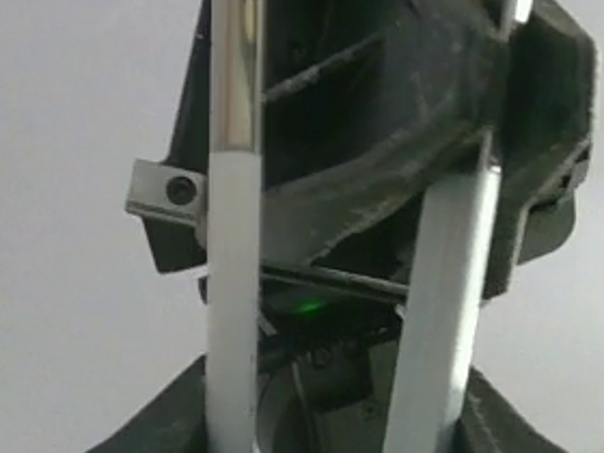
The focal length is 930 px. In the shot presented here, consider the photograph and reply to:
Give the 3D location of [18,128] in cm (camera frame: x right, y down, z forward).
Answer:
(-17.9, -6.2, 59.8)

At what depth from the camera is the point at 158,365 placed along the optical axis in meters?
0.663

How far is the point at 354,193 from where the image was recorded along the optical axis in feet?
0.446

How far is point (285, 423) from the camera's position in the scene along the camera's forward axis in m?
0.274

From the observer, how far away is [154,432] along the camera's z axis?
0.109 m

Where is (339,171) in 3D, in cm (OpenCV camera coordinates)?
(0.6, -0.8, 14.0)

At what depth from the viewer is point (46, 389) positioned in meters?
0.642

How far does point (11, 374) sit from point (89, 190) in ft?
0.444

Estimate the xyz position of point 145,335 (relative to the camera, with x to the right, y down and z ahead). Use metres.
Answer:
(-0.109, 0.077, 0.655)

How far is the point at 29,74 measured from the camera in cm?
59.2

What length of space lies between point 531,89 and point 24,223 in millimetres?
539

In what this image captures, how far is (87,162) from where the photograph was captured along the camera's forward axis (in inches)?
24.26

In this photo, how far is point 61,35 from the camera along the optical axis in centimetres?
59.3

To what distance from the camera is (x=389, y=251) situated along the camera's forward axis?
0.578 ft

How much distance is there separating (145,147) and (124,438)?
530mm
